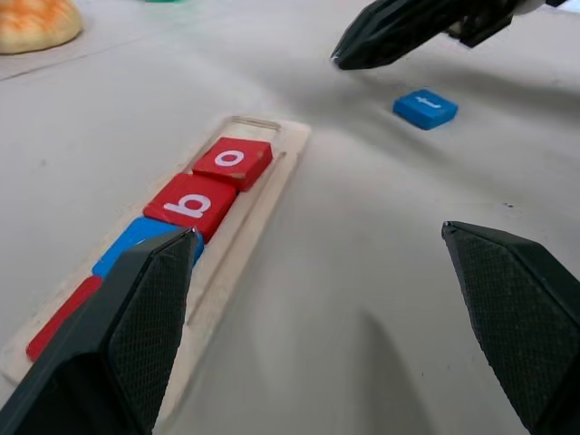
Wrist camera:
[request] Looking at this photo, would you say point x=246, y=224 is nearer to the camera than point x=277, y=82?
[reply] yes
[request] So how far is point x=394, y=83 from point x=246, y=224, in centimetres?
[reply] 17.8 cm
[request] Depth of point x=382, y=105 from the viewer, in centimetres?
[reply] 24.3 cm
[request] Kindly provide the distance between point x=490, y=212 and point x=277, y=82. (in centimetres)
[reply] 16.8 cm
